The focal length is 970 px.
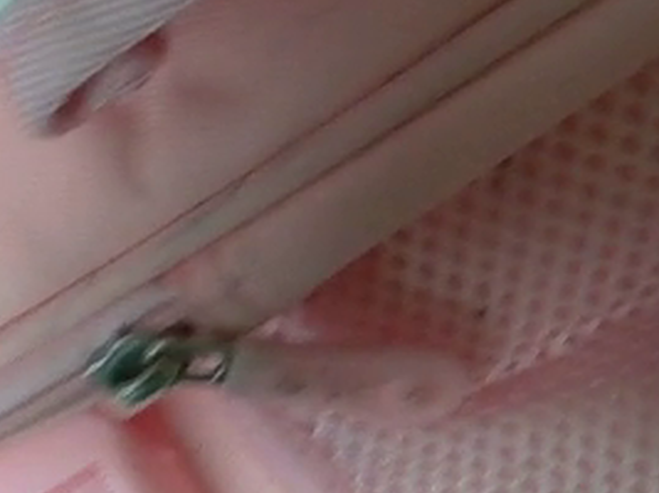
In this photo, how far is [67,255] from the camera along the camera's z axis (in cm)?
11.2

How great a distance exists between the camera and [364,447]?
131mm

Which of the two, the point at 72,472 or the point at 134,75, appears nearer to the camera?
the point at 134,75

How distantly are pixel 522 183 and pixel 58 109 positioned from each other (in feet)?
0.177

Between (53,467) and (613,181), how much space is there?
0.082 m

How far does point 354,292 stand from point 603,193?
0.032 m

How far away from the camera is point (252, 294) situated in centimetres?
10.9

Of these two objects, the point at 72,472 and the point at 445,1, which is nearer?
the point at 445,1

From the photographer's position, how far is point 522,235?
0.118m

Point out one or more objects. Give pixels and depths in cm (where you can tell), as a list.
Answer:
- pink mesh side pocket (620,375)
- student bag (423,129): 10.2 cm

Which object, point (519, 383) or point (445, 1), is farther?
point (519, 383)

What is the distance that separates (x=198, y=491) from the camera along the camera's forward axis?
0.450ft

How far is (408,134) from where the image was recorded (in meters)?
0.102

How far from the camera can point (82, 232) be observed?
11.1 centimetres

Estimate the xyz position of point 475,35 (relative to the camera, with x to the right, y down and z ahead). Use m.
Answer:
(0.014, -0.021, 0.098)

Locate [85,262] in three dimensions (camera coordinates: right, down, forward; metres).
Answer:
(-0.029, 0.002, 0.111)

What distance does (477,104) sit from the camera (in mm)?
101

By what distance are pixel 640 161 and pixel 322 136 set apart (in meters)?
0.038
